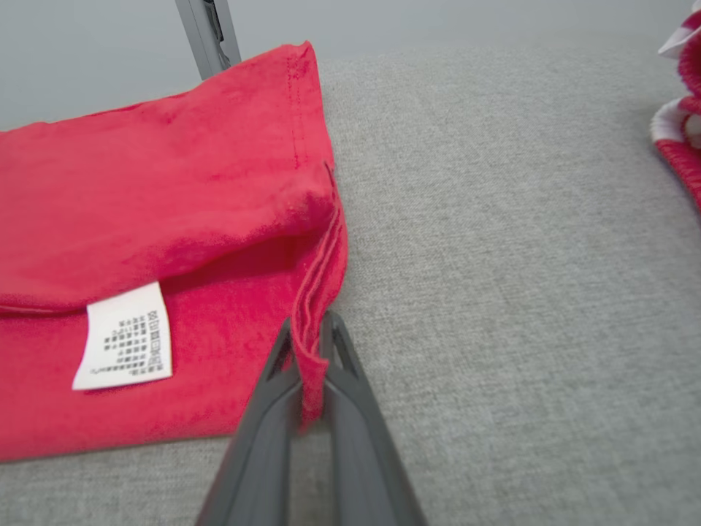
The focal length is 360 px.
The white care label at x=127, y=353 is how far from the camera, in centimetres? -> I'd estimate 10.6 cm.
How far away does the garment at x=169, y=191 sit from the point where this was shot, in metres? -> About 0.156 m.
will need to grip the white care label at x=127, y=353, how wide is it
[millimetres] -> Something like 26 mm.
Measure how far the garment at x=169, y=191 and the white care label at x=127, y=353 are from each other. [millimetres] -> 80 mm or so.
